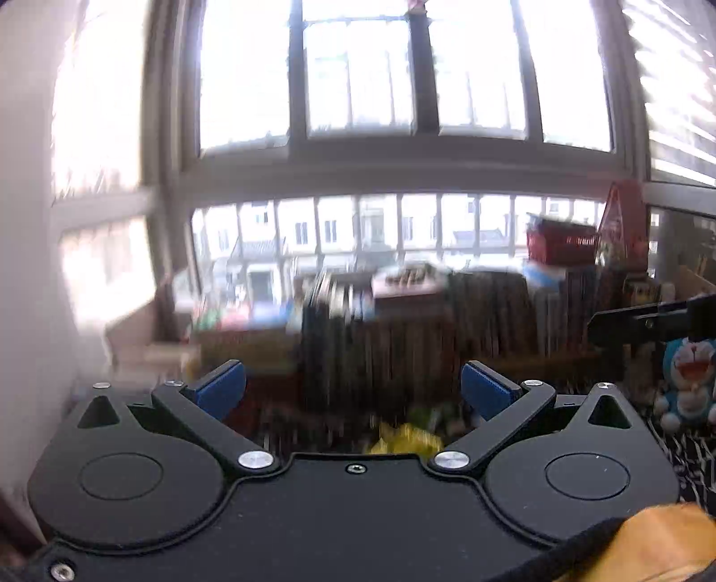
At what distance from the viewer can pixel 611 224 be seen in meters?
0.745

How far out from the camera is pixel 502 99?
0.744 m

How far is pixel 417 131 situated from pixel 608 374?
83.6 centimetres

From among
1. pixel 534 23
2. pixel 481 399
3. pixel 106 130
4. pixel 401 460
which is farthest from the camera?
pixel 534 23

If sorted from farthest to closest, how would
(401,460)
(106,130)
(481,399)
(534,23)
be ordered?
(534,23) > (106,130) > (481,399) > (401,460)

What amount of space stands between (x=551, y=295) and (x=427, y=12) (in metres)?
0.816

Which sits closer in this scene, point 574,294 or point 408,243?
point 574,294

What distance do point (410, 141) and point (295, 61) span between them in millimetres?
362

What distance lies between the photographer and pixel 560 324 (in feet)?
2.426

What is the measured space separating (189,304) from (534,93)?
3.629ft

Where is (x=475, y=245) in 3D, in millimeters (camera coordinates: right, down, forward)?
(365, -111, 972)

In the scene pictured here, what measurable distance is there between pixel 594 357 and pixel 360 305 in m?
0.664

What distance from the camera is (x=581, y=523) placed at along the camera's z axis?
0.035 meters

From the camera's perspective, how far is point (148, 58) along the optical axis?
2.204 feet

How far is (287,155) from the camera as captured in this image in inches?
31.12

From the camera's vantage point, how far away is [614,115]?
0.710 meters

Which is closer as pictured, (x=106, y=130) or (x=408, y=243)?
(x=106, y=130)

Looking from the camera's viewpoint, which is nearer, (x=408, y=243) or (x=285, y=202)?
(x=285, y=202)

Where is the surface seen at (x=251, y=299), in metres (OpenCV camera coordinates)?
(-0.322, 0.054, 1.017)

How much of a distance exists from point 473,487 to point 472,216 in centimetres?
98.0

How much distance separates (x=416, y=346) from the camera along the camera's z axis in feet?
2.529

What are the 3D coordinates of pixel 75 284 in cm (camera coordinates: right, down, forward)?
(-56.0, 0.6, 50.0)

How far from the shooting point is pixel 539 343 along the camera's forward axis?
78.0cm
